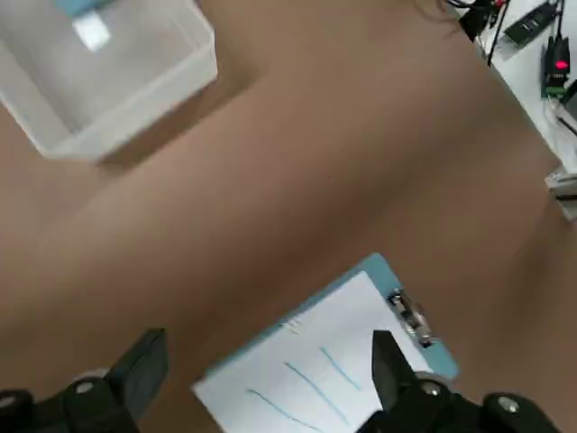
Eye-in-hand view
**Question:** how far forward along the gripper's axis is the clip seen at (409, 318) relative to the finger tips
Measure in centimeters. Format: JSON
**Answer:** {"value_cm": 34.7}

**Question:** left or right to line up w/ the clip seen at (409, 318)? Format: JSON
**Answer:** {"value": "right"}

